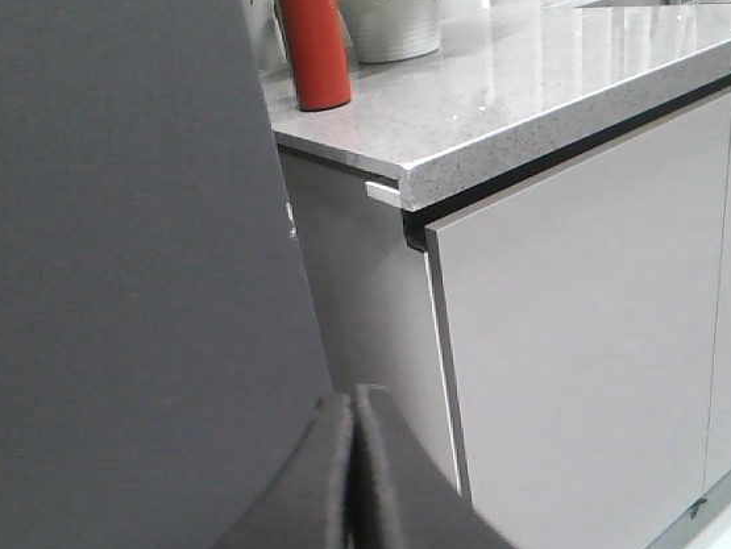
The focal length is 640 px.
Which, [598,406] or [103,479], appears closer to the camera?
[103,479]

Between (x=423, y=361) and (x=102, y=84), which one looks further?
(x=423, y=361)

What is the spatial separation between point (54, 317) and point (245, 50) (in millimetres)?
206

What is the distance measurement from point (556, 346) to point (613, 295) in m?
0.104

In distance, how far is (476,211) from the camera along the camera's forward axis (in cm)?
60.9

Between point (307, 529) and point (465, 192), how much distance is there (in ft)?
1.806

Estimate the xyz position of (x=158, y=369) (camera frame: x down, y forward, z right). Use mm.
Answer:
(65, 441, -141)

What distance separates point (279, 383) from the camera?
0.503m

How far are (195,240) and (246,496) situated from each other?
213 millimetres

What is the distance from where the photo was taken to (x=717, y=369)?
0.968 m

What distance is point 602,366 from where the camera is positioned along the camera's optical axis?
32.18 inches

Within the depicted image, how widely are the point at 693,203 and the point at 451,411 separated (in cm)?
42.3

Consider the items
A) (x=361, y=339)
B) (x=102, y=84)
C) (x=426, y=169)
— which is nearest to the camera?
(x=102, y=84)

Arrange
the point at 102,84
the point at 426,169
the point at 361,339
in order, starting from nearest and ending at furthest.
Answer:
the point at 102,84
the point at 426,169
the point at 361,339

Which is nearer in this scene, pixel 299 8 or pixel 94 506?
pixel 94 506

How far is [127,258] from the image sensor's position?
409mm

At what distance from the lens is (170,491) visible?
0.473 meters

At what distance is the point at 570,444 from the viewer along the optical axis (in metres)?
0.823

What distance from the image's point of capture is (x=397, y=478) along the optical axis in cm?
8.4

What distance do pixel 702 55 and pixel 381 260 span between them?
17.44 inches

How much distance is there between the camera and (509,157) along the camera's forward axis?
1.981 ft

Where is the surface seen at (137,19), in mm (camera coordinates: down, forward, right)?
(-149, 374, -133)

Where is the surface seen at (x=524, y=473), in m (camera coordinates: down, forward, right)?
(0.237, 0.786, 0.190)
